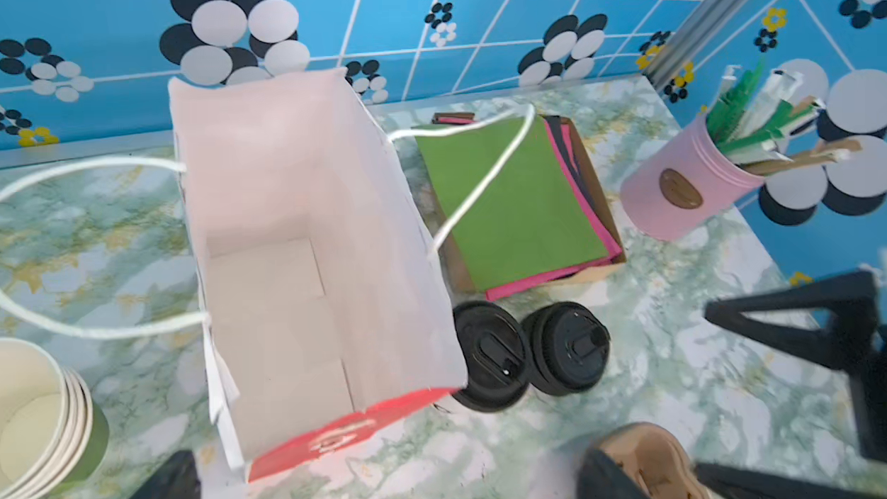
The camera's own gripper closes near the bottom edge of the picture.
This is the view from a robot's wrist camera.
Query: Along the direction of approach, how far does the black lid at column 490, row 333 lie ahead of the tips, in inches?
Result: Approximately 10.1 inches
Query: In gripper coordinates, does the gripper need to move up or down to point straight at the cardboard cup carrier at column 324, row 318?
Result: Down
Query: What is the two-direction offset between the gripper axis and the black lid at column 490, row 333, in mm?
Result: 96 millimeters right; 192 millimeters down
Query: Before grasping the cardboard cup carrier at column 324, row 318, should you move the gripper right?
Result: No
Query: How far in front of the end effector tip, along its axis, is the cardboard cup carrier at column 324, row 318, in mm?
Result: Approximately 343 millimeters
